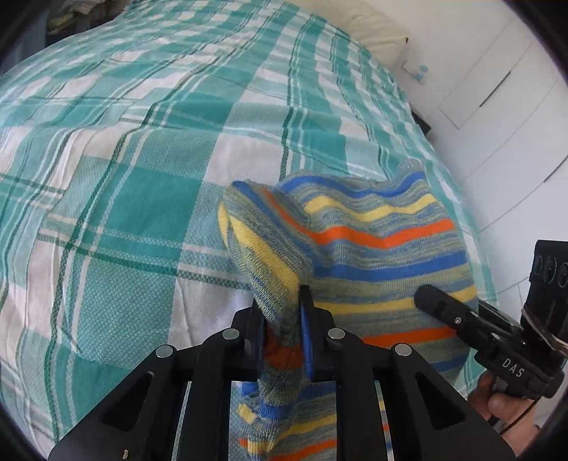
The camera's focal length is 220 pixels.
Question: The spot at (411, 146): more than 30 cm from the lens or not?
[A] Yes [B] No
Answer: [A] Yes

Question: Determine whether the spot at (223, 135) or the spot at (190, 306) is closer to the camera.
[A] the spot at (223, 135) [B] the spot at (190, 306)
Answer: [B] the spot at (190, 306)

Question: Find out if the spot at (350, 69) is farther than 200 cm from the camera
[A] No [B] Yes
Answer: [A] No

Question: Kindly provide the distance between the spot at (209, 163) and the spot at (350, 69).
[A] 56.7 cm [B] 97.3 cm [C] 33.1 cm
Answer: [B] 97.3 cm

